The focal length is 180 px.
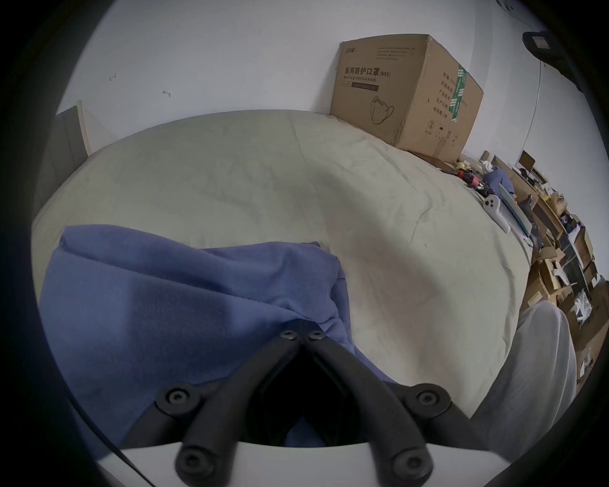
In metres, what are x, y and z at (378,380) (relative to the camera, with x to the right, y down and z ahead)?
(0.028, 0.052, 0.052)

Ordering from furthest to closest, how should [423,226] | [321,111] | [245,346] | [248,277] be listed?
1. [321,111]
2. [423,226]
3. [248,277]
4. [245,346]

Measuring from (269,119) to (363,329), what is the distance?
0.71 metres

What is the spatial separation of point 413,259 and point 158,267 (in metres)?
0.25

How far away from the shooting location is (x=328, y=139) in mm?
445

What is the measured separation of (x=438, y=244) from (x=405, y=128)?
558mm

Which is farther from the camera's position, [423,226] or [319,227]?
[423,226]

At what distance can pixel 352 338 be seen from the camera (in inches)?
4.78

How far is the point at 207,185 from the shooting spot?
224 millimetres

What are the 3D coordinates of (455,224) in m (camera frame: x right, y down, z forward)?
(0.279, -0.036, 0.262)

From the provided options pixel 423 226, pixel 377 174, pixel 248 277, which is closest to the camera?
pixel 248 277

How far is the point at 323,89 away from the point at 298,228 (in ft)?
3.61

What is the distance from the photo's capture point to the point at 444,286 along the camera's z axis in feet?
0.54

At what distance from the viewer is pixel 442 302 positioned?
150mm

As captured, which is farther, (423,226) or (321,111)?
(321,111)

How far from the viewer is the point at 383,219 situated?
22.5cm

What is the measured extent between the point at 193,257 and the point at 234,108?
1014 mm

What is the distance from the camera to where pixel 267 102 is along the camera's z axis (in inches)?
31.28

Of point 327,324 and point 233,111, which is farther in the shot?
point 233,111

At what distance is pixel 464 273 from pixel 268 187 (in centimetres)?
29.4

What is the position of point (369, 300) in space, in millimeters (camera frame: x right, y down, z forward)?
(56, 49, 146)

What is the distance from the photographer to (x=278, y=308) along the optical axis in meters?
0.12

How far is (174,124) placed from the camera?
53.9cm
